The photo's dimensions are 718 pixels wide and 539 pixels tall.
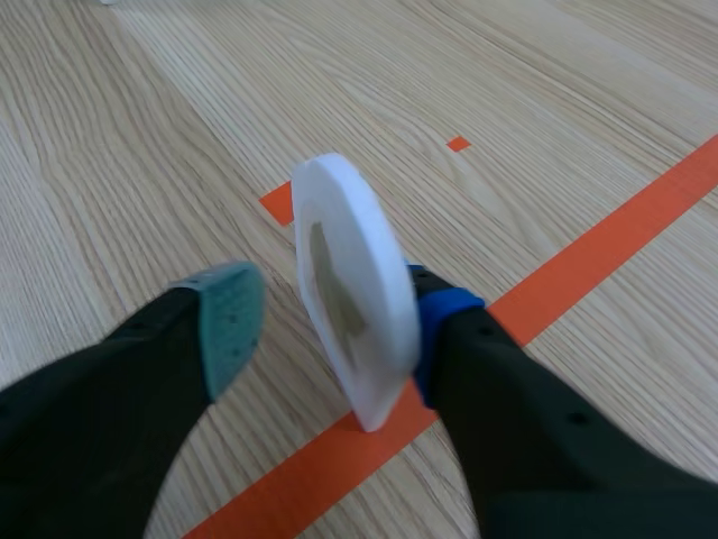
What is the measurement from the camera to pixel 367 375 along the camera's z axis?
90 millimetres

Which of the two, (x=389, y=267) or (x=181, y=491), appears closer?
(x=389, y=267)

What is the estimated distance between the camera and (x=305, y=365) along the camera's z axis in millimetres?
156

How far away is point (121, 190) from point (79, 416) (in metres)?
0.17

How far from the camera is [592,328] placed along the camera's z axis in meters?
0.17

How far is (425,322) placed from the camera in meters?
0.08

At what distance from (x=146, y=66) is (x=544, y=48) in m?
0.24

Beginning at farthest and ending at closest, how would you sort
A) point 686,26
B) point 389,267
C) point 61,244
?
point 686,26, point 61,244, point 389,267

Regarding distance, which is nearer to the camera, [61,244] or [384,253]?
[384,253]

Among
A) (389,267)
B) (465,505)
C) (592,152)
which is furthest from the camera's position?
(592,152)

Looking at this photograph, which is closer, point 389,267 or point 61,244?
point 389,267

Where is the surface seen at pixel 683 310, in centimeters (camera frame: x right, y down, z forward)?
(12.4, 1.7, 17.0)

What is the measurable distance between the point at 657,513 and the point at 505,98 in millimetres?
236

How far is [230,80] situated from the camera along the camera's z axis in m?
0.24

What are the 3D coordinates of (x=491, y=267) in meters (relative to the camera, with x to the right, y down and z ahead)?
(0.051, 0.000, 0.180)

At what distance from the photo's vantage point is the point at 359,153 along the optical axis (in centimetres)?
21.5

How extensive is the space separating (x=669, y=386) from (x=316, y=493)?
0.13m

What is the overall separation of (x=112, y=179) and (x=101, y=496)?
0.590 feet

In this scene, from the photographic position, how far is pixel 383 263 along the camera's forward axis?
0.250ft

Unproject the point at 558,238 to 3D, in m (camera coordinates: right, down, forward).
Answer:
(0.083, -0.012, 0.188)

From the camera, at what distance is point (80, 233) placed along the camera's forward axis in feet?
0.61

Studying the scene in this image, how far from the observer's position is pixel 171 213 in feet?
0.63
